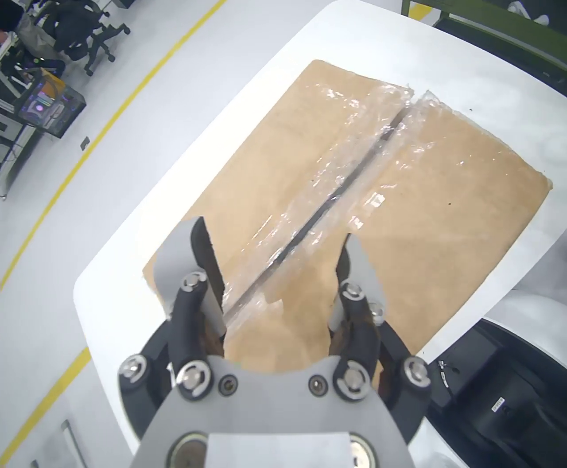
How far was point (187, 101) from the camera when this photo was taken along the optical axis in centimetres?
143.4

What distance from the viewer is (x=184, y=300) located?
0.261 feet

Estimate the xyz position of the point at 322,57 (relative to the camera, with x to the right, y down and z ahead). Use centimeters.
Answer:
(9.4, -36.2, 41.4)

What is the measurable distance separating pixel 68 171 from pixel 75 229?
2.086ft

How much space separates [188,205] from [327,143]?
0.347 metres

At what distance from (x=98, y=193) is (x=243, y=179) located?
1.896m

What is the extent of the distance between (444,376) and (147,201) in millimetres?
882

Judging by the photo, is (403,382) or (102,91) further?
(102,91)

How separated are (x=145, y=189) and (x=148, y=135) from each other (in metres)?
0.436

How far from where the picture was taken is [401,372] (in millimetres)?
71

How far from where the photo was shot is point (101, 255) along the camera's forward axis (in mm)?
517

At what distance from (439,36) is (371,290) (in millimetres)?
525

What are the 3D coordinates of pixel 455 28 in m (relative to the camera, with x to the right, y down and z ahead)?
(0.680, -0.789, 0.699)

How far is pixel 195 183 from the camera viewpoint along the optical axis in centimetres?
45.7

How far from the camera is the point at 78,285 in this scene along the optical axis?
0.529 m

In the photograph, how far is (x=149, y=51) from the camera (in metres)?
1.753

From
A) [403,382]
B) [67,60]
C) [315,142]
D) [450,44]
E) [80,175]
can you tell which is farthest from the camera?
[67,60]

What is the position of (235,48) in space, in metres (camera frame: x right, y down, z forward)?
(-0.283, -1.288, 1.396)

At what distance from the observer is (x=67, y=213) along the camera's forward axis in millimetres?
1646

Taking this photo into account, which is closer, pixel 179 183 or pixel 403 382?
pixel 403 382

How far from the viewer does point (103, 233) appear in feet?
4.732

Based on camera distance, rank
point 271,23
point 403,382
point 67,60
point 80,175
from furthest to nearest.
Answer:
1. point 67,60
2. point 80,175
3. point 271,23
4. point 403,382

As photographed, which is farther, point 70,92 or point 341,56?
point 70,92
